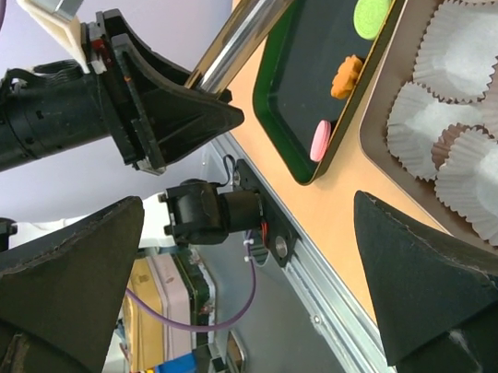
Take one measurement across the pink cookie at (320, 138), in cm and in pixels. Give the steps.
Physical size ≈ 4.4 cm
Edges: (315, 161), (326, 120)
Apparent size = sqrt((326 - 315)^2 + (161 - 120)^2) = 42 px
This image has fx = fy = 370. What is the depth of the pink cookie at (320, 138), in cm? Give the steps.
Distance from the camera = focal length * physical size / apparent size = 370 * 4.4 / 42 = 38.8 cm
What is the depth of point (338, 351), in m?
0.41
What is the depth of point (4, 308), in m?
0.07
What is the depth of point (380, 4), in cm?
30.3
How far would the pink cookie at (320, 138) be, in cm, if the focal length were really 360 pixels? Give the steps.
Distance from the camera = focal length * physical size / apparent size = 360 * 4.4 / 42 = 37.7 cm
